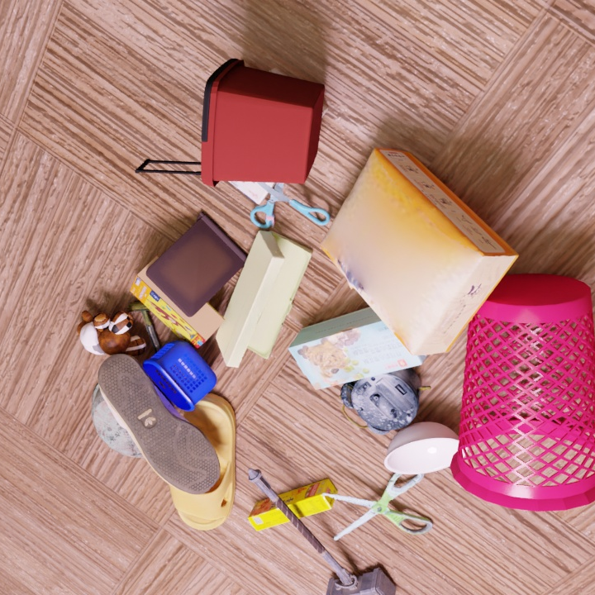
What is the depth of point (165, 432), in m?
1.071
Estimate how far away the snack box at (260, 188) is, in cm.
92.8
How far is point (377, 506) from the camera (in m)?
1.083
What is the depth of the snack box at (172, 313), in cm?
104.9
